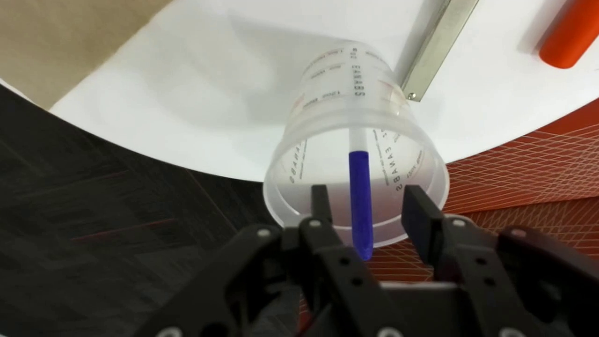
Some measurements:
Next: depth of the surface at (x=84, y=317) minus depth of the cup seen at (x=318, y=116). (Unit: cm) Round it.
By about 232 centimetres.
How far is the surface at (x=163, y=152) from where the picture was taken in cm? Round it.
About 31 centimetres from the camera.
What's the depth of the surface at (x=208, y=228) in this frame in cm? Round it.
Somewhere near 168 centimetres.
